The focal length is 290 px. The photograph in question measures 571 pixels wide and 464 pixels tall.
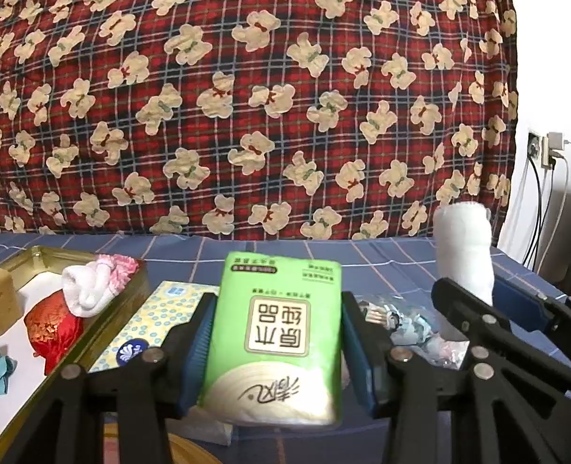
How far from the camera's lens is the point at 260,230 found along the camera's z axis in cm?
52.3

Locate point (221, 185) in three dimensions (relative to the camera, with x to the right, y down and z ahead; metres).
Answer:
(-0.107, -0.079, 0.471)

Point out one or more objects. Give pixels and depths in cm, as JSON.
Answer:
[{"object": "green tissue pack", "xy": [274, 342], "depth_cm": 9.4}, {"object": "gold tin tray", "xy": [107, 324], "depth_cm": 19.5}]

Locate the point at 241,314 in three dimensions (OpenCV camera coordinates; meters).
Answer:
(-0.016, 0.030, 0.100)

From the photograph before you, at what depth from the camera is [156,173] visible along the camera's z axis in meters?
0.439

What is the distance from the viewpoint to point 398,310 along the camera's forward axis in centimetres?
25.1

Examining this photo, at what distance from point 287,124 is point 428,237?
1.249 ft

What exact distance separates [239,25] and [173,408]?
0.485 metres

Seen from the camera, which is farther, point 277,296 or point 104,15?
point 104,15

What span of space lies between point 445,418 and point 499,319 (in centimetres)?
13.3

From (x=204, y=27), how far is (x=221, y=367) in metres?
0.470

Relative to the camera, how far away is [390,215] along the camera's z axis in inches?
21.69

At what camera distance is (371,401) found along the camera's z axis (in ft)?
0.221

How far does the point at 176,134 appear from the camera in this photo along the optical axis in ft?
1.380

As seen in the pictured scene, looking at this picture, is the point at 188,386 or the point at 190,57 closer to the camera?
the point at 188,386

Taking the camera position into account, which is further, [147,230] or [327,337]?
[147,230]

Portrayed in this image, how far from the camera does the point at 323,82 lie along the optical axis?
17.15 inches

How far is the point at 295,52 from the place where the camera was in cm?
40.9
